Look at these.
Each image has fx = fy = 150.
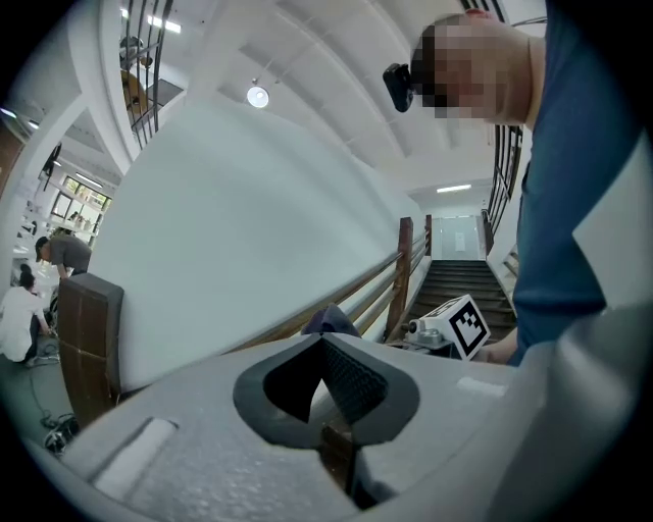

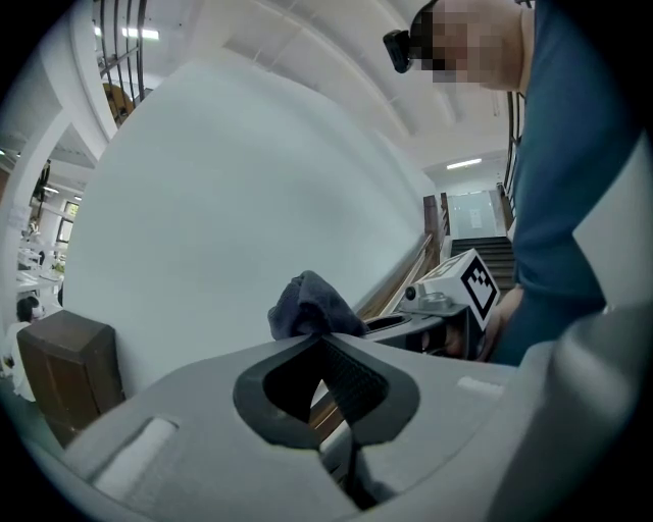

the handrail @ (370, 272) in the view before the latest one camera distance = 1150 mm.
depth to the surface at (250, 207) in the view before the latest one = 544 mm.
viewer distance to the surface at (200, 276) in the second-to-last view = 422 mm.
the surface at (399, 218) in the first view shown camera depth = 1773 mm.
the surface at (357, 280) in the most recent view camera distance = 645 mm.
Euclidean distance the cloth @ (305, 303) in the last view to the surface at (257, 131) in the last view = 500 mm.
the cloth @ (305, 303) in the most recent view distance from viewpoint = 109 mm.
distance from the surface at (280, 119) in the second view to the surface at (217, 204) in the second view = 358 mm.
